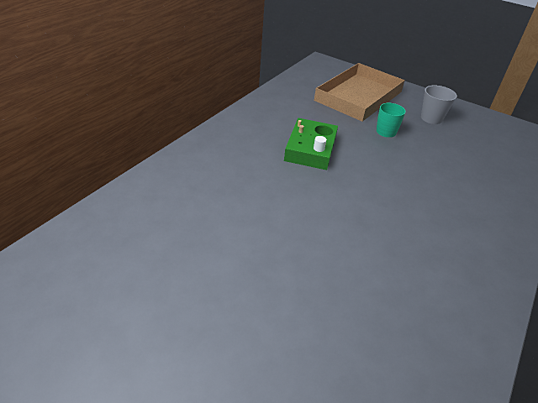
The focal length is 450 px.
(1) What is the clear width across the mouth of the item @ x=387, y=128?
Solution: about 2.6in
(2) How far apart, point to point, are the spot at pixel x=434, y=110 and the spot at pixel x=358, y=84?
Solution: about 11.2in
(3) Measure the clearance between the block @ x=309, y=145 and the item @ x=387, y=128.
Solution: about 4.8in
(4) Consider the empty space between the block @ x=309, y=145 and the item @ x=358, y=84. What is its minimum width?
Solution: about 5.0in
